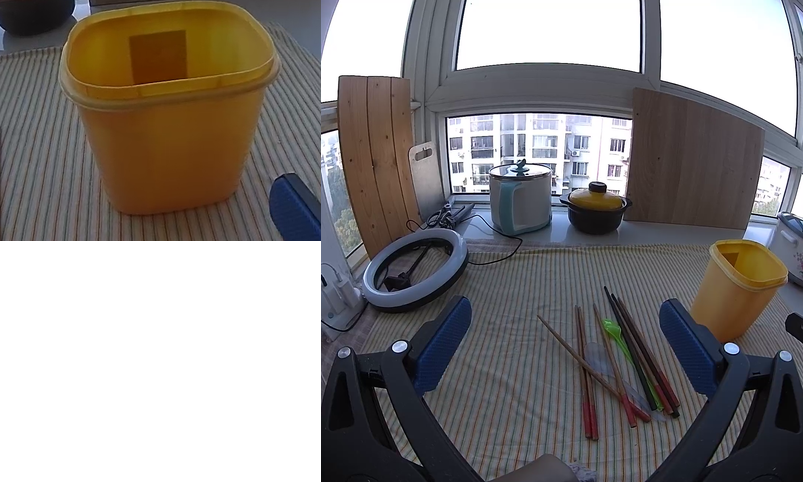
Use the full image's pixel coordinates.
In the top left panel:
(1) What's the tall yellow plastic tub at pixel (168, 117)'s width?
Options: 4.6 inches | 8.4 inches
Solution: 4.6 inches
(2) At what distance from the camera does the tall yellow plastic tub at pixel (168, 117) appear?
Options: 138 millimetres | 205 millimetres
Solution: 205 millimetres
